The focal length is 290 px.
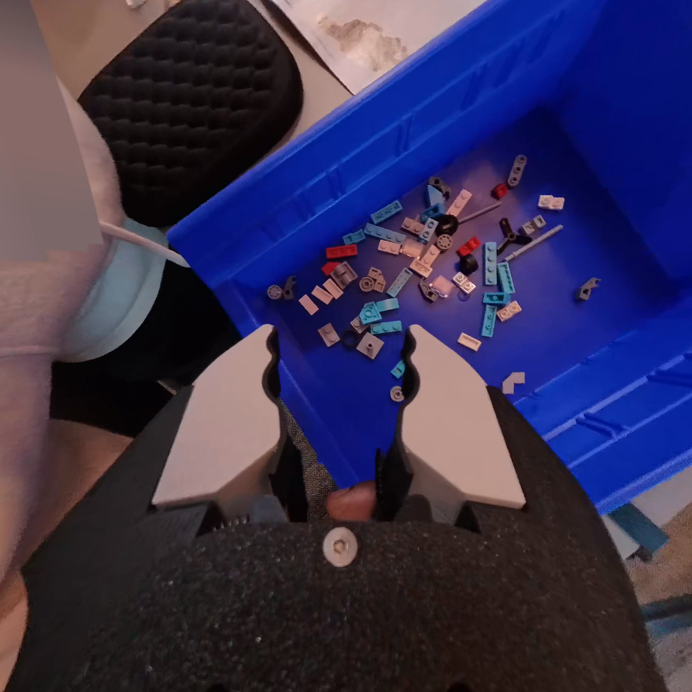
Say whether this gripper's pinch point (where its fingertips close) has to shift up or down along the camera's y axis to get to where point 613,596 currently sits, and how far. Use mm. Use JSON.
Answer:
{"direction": "down", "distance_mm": 50}

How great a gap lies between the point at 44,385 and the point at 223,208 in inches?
4.96

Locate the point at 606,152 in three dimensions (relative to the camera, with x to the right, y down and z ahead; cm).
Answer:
(18.4, -13.7, 20.6)

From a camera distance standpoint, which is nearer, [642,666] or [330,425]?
[642,666]

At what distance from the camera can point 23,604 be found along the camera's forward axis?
0.136 m

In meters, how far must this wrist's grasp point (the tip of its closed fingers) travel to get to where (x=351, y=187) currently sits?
0.101

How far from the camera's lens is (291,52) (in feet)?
0.773

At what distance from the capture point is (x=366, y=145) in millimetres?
158

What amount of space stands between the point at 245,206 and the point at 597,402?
0.761 feet

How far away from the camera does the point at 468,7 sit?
224 millimetres

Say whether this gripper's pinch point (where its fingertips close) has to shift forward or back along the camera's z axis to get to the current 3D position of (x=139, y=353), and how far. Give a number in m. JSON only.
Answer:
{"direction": "forward", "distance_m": 0.206}

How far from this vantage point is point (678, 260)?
0.204 metres

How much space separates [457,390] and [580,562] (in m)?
0.046

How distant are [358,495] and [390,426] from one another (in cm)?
15.1

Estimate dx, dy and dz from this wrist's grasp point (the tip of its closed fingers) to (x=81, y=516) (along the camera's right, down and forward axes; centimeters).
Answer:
(-5.0, 4.2, -8.7)

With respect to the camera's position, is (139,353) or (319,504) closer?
(319,504)

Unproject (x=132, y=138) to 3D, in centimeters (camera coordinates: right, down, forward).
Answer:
(-16.5, -16.0, 22.5)

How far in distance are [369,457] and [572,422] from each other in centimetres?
13.7

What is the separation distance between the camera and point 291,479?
224 millimetres

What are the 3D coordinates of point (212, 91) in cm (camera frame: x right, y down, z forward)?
(-10.1, -19.4, 22.1)

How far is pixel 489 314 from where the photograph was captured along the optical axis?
22.2 centimetres

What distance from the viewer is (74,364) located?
12.87 inches

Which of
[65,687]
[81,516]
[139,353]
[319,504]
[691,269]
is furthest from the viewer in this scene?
[139,353]

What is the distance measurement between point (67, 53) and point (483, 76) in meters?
0.341

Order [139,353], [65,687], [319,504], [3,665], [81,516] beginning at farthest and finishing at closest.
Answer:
[139,353], [319,504], [3,665], [81,516], [65,687]

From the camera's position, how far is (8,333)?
0.430ft
